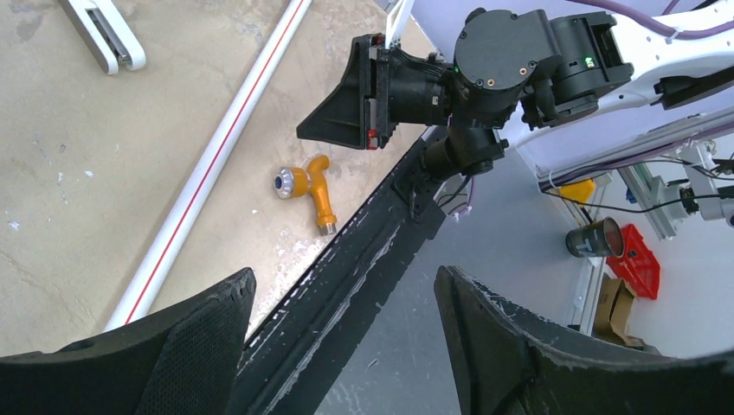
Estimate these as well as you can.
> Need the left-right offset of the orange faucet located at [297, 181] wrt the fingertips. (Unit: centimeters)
left by 8.5
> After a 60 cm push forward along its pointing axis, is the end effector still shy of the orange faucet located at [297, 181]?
No.
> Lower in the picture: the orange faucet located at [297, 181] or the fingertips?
The fingertips.
